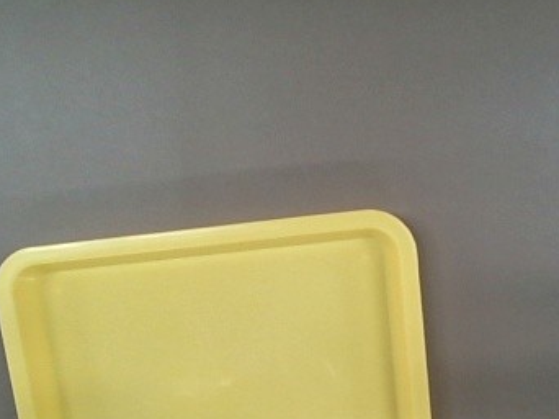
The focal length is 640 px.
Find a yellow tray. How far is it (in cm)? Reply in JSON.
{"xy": [223, 382], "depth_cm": 53.3}
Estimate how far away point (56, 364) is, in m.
0.530
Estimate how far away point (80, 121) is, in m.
0.502
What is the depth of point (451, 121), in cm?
50.1
